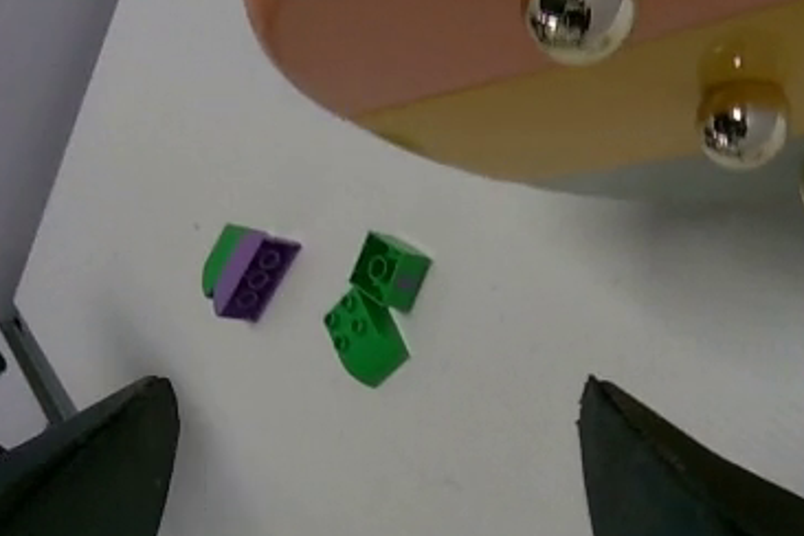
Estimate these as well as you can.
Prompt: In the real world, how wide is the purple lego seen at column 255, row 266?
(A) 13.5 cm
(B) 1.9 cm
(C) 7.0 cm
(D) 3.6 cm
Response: D

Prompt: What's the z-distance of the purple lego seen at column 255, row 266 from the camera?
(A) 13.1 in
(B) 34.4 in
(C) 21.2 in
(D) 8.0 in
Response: C

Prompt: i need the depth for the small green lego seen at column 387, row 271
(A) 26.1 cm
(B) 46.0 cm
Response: B

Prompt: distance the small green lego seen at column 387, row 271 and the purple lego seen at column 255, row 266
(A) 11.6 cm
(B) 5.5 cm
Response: A

